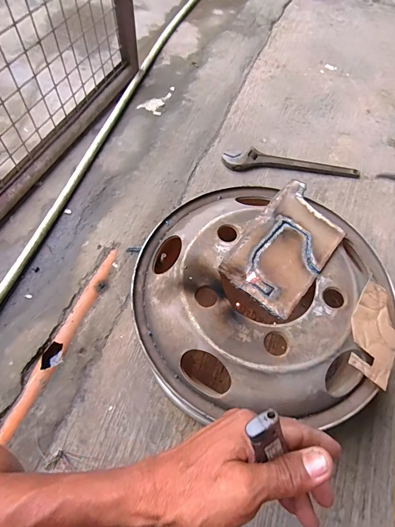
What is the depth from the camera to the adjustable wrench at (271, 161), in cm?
91.8
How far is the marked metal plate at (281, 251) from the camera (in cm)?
53.9
